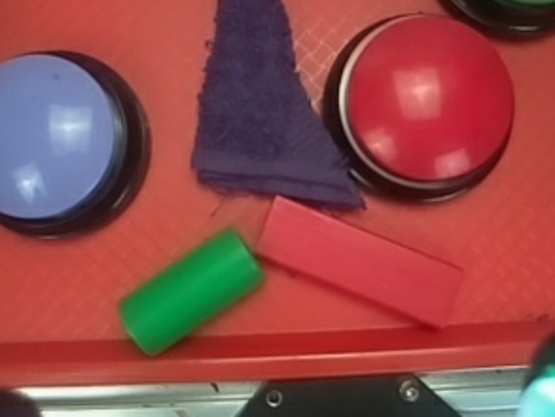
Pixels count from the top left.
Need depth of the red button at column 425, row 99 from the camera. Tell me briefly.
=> Roughly 25.5 centimetres from the viewpoint.
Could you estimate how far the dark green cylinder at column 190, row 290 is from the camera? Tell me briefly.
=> Looks like 27.1 centimetres.
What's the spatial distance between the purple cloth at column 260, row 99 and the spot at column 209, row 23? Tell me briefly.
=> Around 5.1 centimetres, point to point.
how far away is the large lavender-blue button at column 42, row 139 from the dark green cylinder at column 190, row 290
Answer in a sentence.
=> I'd say 8.7 centimetres.
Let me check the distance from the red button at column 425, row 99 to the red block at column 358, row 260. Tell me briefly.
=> Around 7.7 centimetres.
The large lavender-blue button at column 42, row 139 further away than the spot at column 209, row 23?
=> No
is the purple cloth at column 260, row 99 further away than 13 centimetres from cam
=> Yes
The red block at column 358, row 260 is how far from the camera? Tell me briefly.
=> About 28.1 centimetres.
